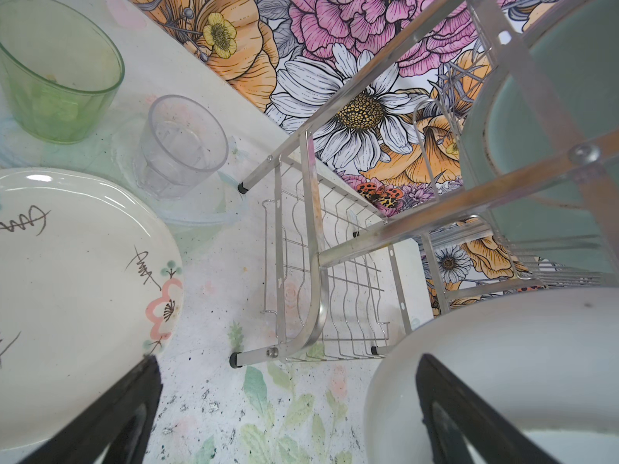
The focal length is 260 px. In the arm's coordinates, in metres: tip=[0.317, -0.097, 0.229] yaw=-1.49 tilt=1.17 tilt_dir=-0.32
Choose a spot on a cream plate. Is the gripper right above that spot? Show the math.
Cream plate: at (48, 301)
Where the gripper would land: (121, 386)
Offset right in the picture ≈ -0.072 m
Offset up in the picture ≈ 0.056 m
Picture right, in the arm's axes = (cos(yaw), sin(yaw)) = (cos(-1.49), sin(-1.49)) = (0.081, -0.997)
Picture up, in the arm's axes = (-sin(yaw), cos(yaw)) = (0.997, 0.081)
Move = offset right · picture right + offset up · picture up = -0.072 · (0.081, -0.997) + 0.056 · (0.997, 0.081) = (0.050, 0.076) m
Target = tip + move = (0.317, -0.097) + (0.050, 0.076) = (0.367, -0.021) m
Length of the move = √(0.050² + 0.076²) = 0.091 m
Lined up (within 0.02 m)? 0.091 ≥ 0.02, so no
